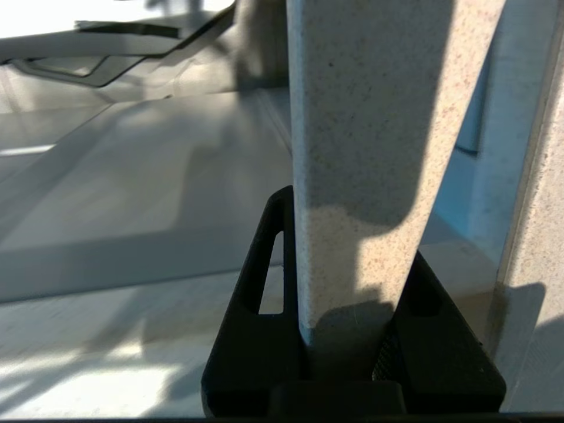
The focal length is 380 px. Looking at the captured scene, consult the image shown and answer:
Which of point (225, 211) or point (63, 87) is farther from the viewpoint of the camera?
point (63, 87)

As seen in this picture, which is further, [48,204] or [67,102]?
[67,102]

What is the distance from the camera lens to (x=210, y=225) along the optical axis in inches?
10.83

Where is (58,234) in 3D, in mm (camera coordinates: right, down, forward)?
(-165, 17, 280)

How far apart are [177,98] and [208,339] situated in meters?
0.743

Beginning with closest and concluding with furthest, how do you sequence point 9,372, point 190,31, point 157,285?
point 9,372 → point 157,285 → point 190,31

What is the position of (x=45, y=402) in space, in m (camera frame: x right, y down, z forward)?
(-0.091, 0.074, 0.145)

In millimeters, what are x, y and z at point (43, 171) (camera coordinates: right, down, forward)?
(-262, -44, 416)

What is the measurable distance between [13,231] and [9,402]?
0.609ft

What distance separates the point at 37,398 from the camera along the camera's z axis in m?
0.145

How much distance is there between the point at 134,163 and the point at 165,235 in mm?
190

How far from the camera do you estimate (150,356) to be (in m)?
0.148

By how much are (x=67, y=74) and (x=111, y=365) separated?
2.307ft

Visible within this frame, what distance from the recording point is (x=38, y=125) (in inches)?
25.64

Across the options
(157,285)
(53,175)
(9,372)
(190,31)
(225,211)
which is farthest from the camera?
(190,31)

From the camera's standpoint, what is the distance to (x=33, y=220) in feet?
1.000

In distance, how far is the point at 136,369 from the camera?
14.8cm

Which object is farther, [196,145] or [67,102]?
[67,102]

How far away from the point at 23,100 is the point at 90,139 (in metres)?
0.409

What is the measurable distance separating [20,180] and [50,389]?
328 millimetres

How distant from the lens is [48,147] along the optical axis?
1.677 ft

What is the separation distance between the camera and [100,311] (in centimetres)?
16.2

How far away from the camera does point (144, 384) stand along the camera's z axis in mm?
149
